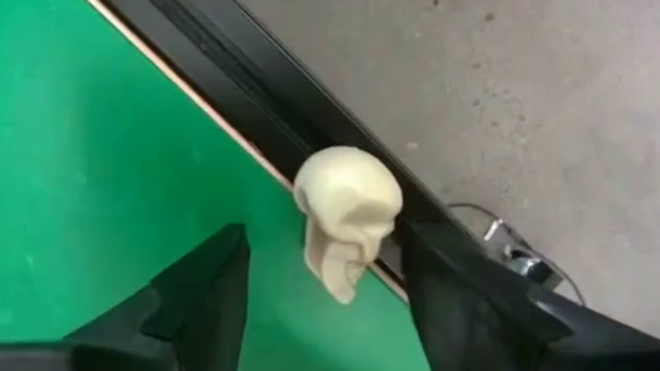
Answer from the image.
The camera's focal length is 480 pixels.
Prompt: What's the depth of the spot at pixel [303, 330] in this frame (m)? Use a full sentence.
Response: Seen from the camera, the spot at pixel [303, 330] lies at a depth of 0.104 m.

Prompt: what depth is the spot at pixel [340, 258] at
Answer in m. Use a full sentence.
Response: The distance from the camera to the spot at pixel [340, 258] is 0.099 m.

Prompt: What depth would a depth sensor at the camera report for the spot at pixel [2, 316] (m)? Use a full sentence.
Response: The spot at pixel [2, 316] appears at a camera distance of 0.103 m.

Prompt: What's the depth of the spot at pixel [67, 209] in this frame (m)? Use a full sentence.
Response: The spot at pixel [67, 209] is at a depth of 0.102 m.

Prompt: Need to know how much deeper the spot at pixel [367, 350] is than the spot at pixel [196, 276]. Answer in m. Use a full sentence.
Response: The depth of the spot at pixel [367, 350] minus the depth of the spot at pixel [196, 276] comes out to 0.029 m.

